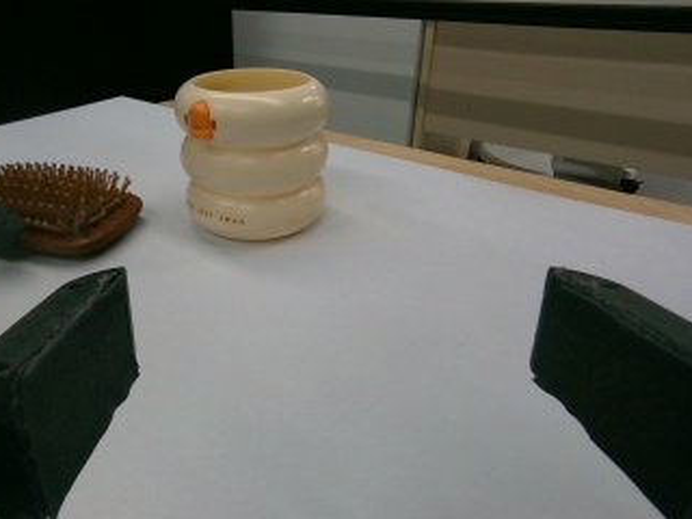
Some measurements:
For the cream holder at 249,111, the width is 3.7 inches.
